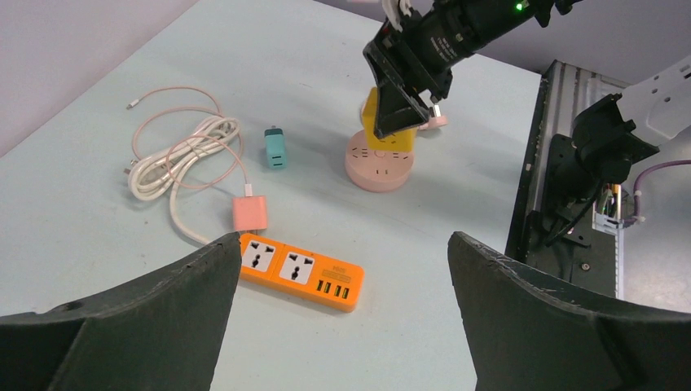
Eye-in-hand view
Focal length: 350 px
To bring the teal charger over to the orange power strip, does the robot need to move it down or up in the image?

down

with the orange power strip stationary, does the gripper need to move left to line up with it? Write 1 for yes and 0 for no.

1

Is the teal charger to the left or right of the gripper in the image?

left

